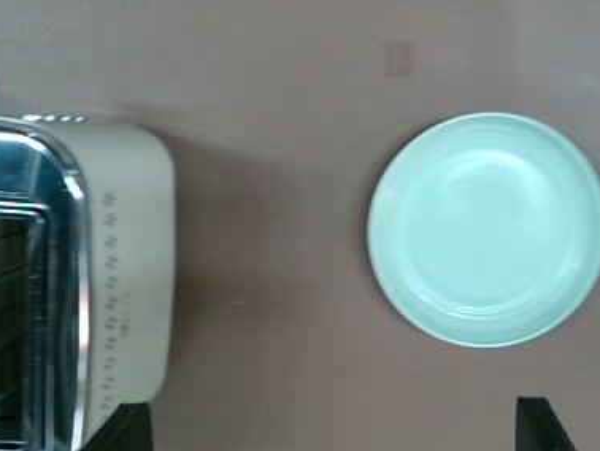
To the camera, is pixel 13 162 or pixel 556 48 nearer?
pixel 13 162

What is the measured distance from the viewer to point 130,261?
1.425 feet

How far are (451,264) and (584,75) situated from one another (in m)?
0.20

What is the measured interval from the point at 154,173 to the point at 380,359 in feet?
0.82

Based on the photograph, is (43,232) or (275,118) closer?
(43,232)

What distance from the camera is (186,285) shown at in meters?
0.56

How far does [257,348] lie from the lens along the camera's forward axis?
56.1 centimetres

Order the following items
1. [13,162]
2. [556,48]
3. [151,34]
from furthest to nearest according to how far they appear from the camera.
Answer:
[151,34], [556,48], [13,162]

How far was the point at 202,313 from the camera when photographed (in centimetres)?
56.1

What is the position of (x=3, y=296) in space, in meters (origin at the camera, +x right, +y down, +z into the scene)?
(-0.185, 0.044, 0.417)

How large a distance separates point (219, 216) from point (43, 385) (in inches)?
8.03

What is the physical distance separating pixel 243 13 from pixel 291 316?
0.26 metres

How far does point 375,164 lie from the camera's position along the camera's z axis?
0.53 m

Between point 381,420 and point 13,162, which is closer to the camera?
point 13,162

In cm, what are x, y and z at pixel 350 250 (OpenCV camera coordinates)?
(4.5, 2.1, 53.9)

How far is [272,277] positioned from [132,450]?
0.40m

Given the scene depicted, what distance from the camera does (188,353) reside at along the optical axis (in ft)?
1.86

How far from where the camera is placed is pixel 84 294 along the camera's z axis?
37.8 cm

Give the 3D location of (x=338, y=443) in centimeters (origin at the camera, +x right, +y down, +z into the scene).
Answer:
(3.6, 19.6, 56.7)

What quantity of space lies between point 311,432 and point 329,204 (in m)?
0.21

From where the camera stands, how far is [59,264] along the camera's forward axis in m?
0.37

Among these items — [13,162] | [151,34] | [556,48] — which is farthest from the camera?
[151,34]

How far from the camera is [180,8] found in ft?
1.71
